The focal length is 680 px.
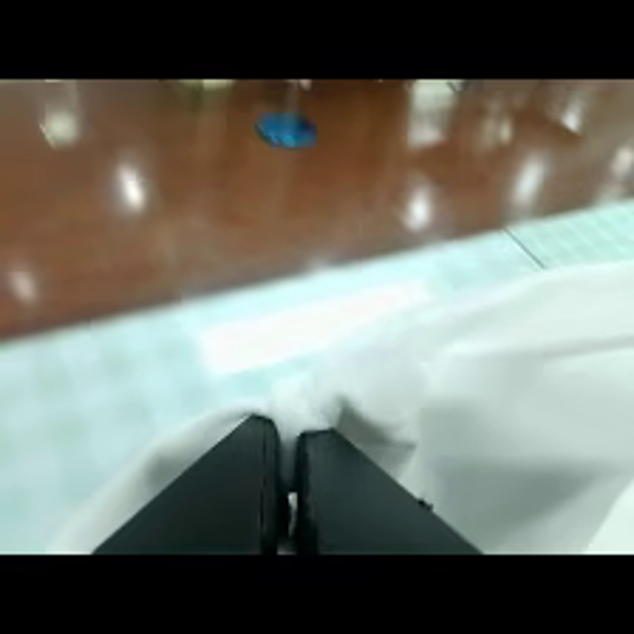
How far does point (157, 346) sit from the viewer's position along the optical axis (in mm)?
845

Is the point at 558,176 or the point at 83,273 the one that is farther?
the point at 558,176

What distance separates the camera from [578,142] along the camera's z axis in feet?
4.367

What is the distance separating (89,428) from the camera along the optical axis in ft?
2.483

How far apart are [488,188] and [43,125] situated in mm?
750

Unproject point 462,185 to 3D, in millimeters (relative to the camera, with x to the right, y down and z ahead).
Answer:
(288, -246, 1173)

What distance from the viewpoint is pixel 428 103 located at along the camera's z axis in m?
1.338

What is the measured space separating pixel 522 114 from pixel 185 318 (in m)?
0.877

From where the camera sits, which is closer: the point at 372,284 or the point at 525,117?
the point at 372,284

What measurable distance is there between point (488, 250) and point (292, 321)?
1.197ft

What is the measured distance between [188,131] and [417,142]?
1.355 feet

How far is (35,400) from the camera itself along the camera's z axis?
0.764 meters

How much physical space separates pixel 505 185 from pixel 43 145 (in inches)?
30.45

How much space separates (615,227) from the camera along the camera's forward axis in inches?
45.89

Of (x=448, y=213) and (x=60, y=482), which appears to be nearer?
(x=60, y=482)

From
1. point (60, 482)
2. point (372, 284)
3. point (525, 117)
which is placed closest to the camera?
point (60, 482)

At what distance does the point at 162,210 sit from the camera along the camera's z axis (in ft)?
3.311

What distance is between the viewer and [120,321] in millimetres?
860

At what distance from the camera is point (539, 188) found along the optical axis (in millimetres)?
1205

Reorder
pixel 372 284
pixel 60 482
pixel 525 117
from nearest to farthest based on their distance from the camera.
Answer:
pixel 60 482
pixel 372 284
pixel 525 117

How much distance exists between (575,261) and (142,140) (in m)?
0.729

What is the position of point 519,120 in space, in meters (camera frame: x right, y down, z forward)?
(0.444, -0.413, 1.350)

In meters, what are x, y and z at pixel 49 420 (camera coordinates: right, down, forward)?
(-0.272, 0.102, 0.752)
